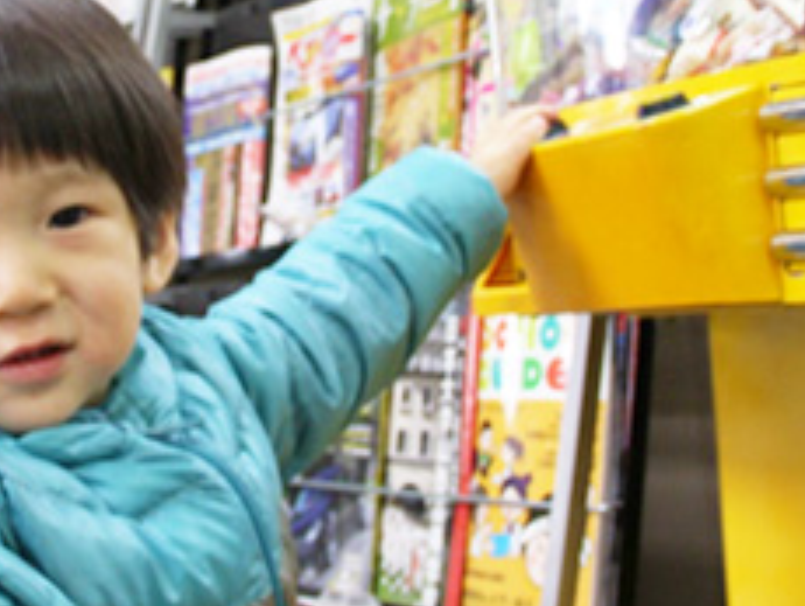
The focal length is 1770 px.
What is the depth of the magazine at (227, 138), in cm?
267.0
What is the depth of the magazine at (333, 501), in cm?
236.9
